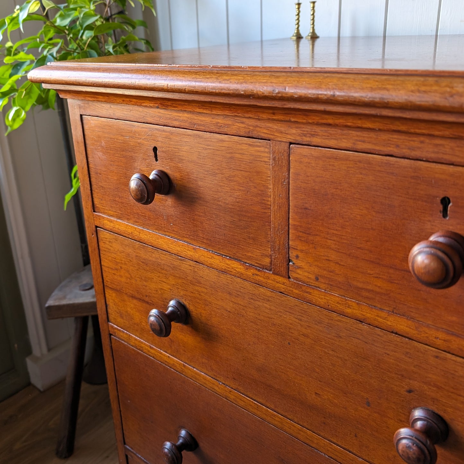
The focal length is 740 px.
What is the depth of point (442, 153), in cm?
92.6
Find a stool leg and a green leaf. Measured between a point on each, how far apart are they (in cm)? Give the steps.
Stool leg: pixel (73, 390), depth ≈ 166.2 cm
Green leaf: pixel (74, 186), depth ≈ 158.7 cm
Offset across the image ≈ 45.3 cm
Depth offset = 166.2 − 158.7 = 7.5 cm
Straight-line distance = √(offset across the image² + depth offset²) = √(45.3² + 7.5²) = 45.9 cm
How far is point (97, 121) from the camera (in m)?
1.18
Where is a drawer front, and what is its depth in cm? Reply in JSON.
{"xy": [197, 184], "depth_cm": 109.4}
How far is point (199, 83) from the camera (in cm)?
101.5
